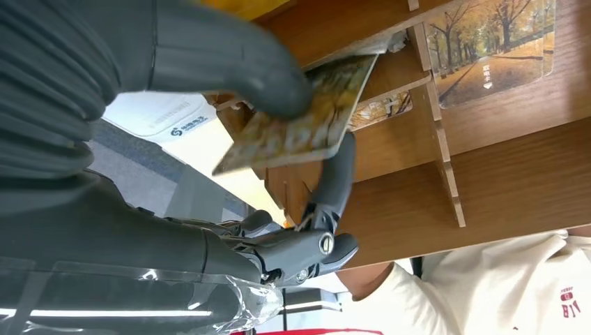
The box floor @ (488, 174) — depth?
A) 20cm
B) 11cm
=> A
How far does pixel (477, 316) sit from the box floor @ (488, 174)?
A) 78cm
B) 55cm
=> B
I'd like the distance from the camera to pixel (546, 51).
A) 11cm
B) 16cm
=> B
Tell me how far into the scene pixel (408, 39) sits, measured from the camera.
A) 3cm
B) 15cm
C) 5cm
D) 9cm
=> B
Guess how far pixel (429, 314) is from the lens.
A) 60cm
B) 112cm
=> A
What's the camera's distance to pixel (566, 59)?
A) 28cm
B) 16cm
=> B
